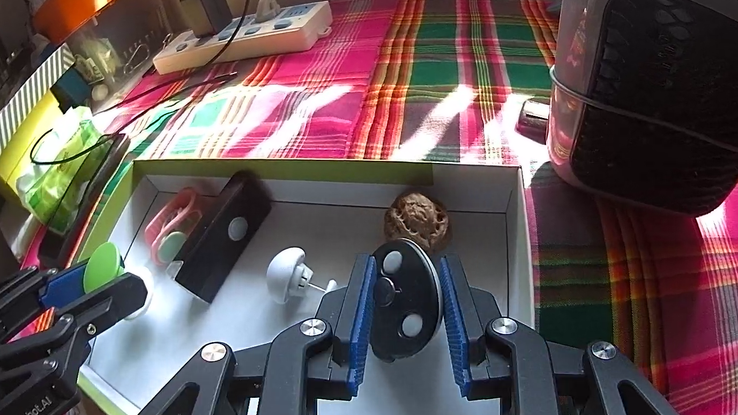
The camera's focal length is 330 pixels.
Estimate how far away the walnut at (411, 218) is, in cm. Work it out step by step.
Real size ≈ 2.9 cm
Endpoints: (386, 210), (450, 231)
Size in the image = √((450 - 386)² + (231 - 210)²) = 67 px
Depth = focal length · real size / size in the image = 330 · 2.9 / 67 = 14.3 cm
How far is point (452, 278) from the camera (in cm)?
10.4
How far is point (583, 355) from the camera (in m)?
0.07
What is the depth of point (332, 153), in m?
0.20
